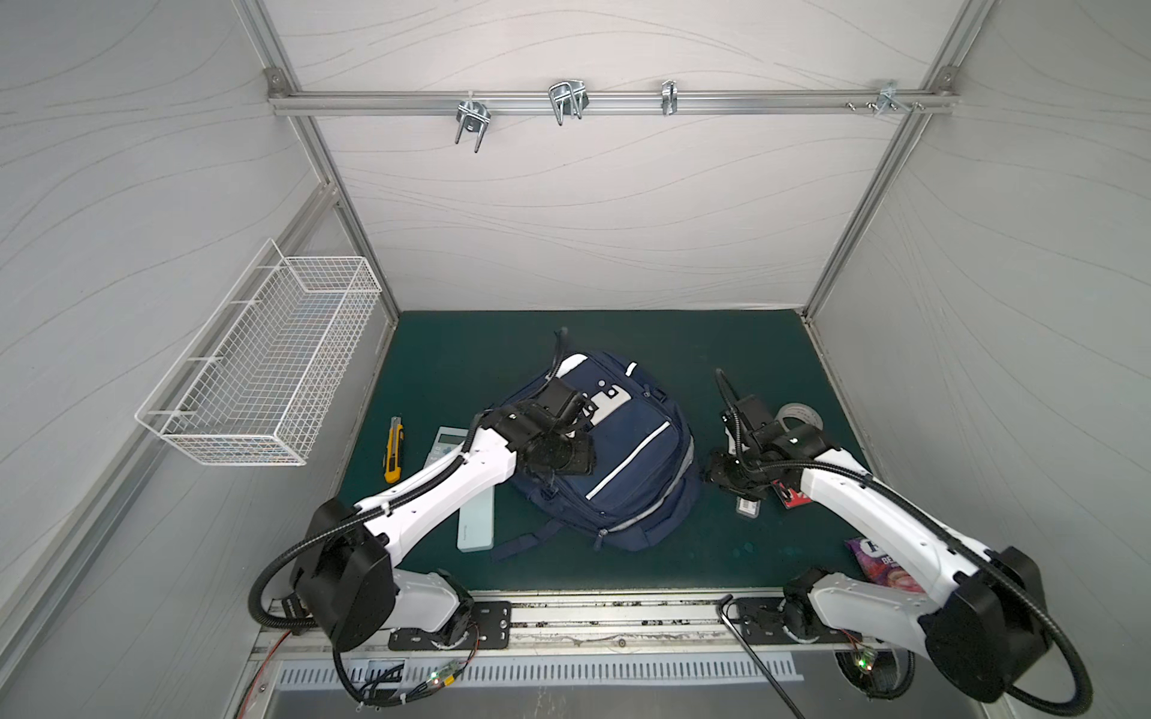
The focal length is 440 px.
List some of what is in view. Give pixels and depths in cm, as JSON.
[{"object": "green mat", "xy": [419, 346], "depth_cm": 120.2}, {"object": "white wire basket", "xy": [301, 320], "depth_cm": 78.0}, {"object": "mint green pencil case", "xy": [476, 526], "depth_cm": 83.9}]
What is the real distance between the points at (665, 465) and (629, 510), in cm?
11.0
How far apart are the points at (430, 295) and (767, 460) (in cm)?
98.6
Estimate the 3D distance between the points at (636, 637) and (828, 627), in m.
0.300
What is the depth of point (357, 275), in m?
0.745
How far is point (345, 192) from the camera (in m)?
0.972
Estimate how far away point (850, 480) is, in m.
0.523
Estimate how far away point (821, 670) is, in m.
0.717
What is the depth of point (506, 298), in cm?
125.1
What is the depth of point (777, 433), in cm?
64.5
